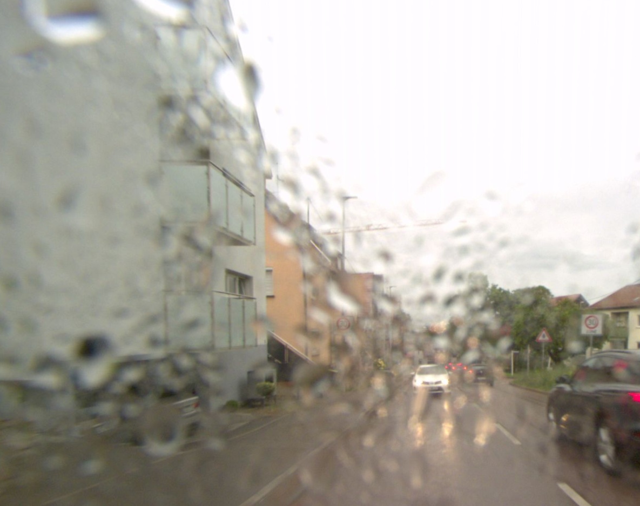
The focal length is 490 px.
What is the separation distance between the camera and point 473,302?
64394 millimetres

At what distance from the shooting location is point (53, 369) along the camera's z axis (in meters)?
8.54

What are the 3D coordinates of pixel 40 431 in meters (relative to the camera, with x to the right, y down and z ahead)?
(-4.18, 2.81, 8.27)

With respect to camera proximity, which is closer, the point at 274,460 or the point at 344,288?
the point at 274,460

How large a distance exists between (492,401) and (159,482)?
14442 millimetres

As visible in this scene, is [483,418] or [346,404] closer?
[483,418]

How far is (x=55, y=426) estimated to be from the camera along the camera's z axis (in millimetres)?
8355

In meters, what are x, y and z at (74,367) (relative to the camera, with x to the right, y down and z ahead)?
(-3.91, 1.97, 8.97)

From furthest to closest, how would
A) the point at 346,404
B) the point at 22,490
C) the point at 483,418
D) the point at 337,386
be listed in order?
the point at 337,386, the point at 346,404, the point at 483,418, the point at 22,490

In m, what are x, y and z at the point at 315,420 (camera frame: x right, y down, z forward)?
(-0.13, 4.50, 13.05)

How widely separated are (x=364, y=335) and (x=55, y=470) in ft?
95.0

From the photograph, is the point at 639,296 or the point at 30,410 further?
the point at 639,296

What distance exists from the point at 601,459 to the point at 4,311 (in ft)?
28.9

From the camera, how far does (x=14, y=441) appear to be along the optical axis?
16.6ft

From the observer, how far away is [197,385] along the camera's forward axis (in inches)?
530

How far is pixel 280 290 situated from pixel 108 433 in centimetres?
1415

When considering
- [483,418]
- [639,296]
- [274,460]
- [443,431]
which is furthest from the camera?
[639,296]

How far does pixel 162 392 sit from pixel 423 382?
11.5 meters

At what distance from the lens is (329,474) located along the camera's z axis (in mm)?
6972

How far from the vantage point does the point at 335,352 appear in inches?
1207

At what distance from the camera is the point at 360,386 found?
25.9 metres

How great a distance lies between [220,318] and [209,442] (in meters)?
2.82

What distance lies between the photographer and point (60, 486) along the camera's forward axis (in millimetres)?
6460
